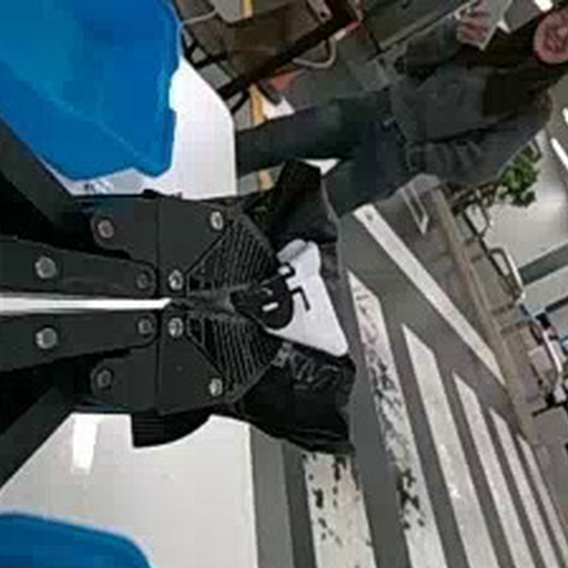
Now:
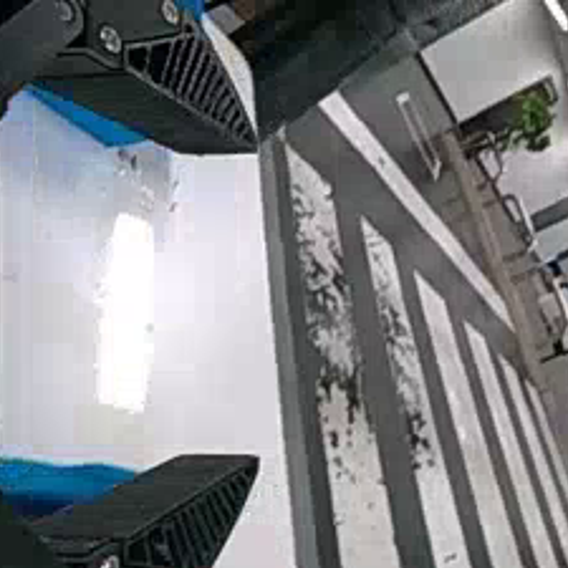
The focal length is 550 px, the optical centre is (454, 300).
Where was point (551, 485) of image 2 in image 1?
[547, 545]
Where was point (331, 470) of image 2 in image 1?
[316, 532]
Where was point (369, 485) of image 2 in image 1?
[356, 546]
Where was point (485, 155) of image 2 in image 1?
[472, 210]
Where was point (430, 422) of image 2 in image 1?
[420, 480]
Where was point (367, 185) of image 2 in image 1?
[354, 239]
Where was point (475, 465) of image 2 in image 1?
[468, 526]
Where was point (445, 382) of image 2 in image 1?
[435, 437]
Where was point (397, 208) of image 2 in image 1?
[385, 262]
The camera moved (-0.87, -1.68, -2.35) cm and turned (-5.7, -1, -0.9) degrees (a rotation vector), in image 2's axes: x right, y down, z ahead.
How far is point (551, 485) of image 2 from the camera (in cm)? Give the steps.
Same point in image 1: (547, 545)
Lens distortion: small
With the camera's turn undone = (547, 545) rotated by (5.7, 1, 0.9) degrees = (550, 484)
Shift in x = 550 - 551 = -1 px, too small to triangulate
Depth by eye ~ 527.3 cm
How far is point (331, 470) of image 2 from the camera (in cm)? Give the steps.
Same point in image 1: (316, 532)
Lens distortion: small
With the camera's turn undone = (316, 532) rotated by (5.7, 1, 0.9) degrees = (328, 467)
Shift in x = 328 - 331 = -3 px, too small to triangulate
Depth by eye ~ 197.6 cm
